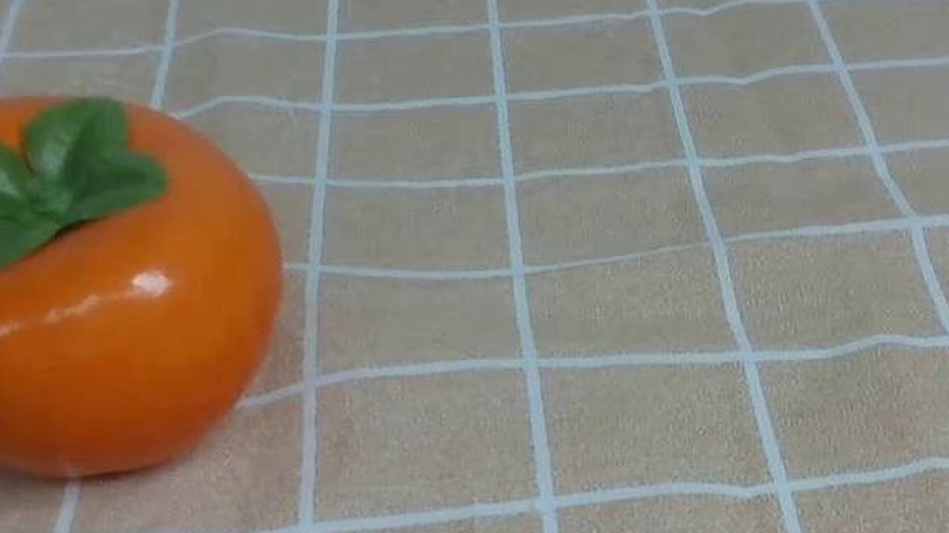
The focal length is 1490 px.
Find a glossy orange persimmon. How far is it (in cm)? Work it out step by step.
Pixel: (53, 279)
Edge pixels: (55, 98), (55, 477)
Span in pixels = 477 - 98 = 379 px
Actual span ≈ 7.7 cm
Distance from the camera = focal length × actual span / span in pixels = 1490 × 7.7 / 379 = 30.3 cm
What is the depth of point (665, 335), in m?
0.337
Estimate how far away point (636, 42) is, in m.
0.431
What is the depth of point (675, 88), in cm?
41.2
